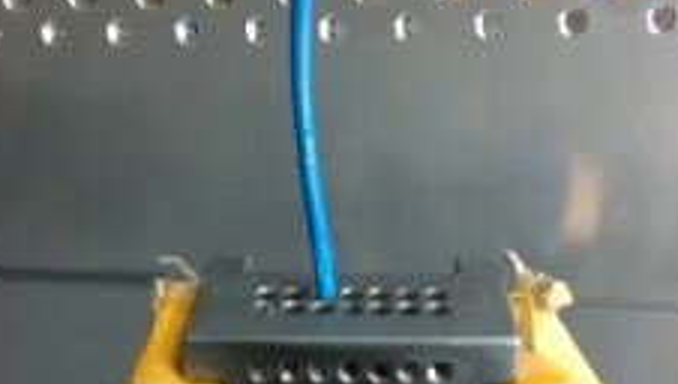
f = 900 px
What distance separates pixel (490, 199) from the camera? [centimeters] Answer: 23.2 centimeters
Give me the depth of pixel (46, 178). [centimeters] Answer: 26.3 centimeters
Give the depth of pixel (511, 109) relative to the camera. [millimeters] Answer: 227 millimeters
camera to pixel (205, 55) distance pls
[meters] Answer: 0.245 meters
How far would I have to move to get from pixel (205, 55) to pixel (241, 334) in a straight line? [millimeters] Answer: 142 millimeters
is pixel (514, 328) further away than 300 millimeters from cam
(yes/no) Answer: no
